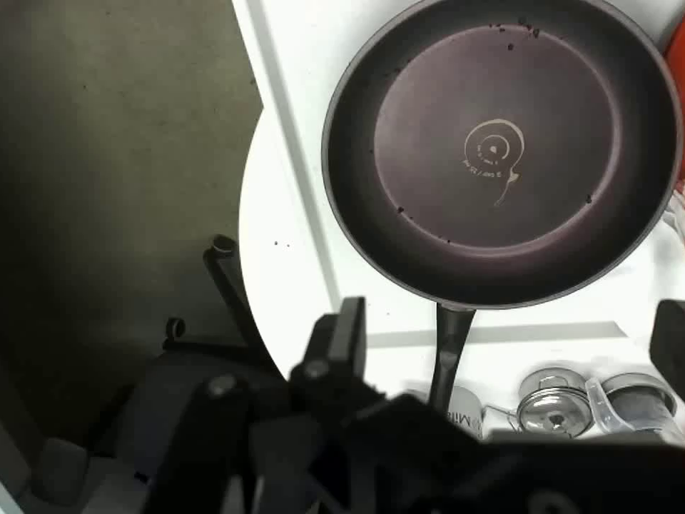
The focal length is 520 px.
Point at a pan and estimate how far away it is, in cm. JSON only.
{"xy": [501, 130], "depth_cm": 50.1}
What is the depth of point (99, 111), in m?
1.405
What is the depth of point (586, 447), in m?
0.096
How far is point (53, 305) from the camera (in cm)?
182.0
